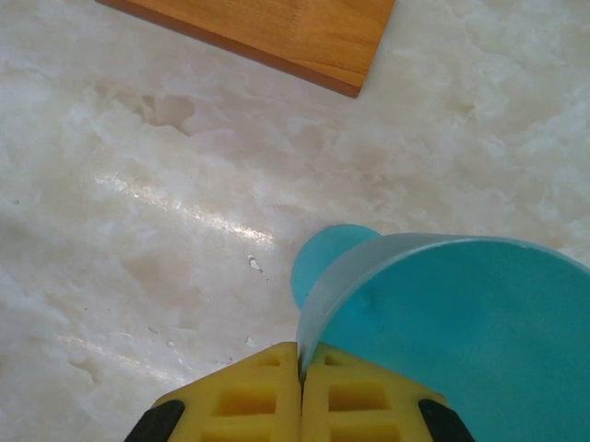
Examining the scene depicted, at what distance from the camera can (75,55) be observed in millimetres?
267

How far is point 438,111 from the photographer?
0.27 meters

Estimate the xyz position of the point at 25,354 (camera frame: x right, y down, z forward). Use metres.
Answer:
(-0.190, 0.091, 0.253)

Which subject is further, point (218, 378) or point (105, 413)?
point (105, 413)

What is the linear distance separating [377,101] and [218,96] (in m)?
0.12

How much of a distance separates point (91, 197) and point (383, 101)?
8.80 inches

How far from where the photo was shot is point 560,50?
27.0 cm

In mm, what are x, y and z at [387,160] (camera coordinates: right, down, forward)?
(67, -47, 264)

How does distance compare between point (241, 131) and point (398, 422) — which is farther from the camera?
point (241, 131)

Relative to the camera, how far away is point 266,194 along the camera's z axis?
0.858 feet

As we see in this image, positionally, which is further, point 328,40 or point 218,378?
point 328,40

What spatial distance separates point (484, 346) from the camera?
0.431 feet

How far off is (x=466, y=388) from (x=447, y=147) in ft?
0.60

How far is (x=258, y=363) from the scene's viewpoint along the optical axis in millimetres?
78

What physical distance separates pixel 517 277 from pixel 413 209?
0.497ft

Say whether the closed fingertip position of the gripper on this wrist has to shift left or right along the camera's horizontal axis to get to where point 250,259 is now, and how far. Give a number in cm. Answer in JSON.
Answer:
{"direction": "left", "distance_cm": 3.3}

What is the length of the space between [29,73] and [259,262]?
221mm

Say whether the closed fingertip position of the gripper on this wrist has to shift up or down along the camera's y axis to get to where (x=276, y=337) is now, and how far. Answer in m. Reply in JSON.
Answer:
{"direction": "down", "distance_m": 0.044}

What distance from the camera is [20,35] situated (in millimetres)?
267

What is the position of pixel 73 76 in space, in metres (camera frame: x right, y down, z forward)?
(-0.164, -0.110, 0.266)

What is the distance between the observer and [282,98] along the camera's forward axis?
0.873 ft

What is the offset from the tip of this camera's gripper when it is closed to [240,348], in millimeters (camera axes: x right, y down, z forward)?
(-39, 52, 161)

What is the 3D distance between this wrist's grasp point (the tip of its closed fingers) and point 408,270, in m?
0.07

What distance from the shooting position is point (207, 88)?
26.6cm
